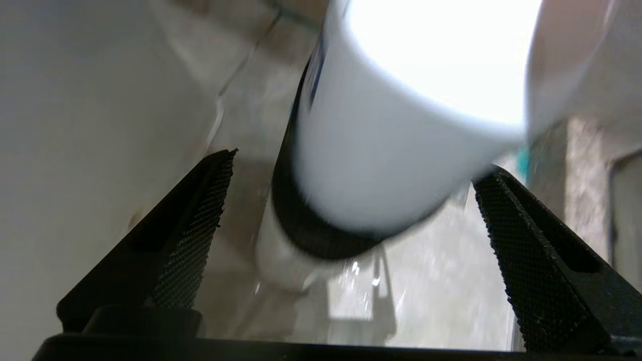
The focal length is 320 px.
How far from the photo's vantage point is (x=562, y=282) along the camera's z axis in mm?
71

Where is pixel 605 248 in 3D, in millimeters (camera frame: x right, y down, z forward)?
(250, 61, 276)

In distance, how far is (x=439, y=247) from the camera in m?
0.30

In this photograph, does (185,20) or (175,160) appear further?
(185,20)

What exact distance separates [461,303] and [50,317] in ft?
0.98

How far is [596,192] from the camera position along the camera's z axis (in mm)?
300

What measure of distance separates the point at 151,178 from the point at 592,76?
39.1cm

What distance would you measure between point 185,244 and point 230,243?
0.19 metres

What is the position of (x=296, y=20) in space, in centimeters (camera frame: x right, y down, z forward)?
(-2.8, -18.6, 37.3)

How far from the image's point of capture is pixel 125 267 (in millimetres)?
68

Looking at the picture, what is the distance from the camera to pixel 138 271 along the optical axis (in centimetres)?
6.7

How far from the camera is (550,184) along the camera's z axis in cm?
31.8

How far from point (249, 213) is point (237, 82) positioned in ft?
0.45

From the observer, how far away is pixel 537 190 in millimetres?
330

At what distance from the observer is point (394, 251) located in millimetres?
289

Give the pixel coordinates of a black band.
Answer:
(320, 234)

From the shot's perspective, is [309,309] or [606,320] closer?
[606,320]

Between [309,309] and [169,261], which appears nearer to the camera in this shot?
[169,261]
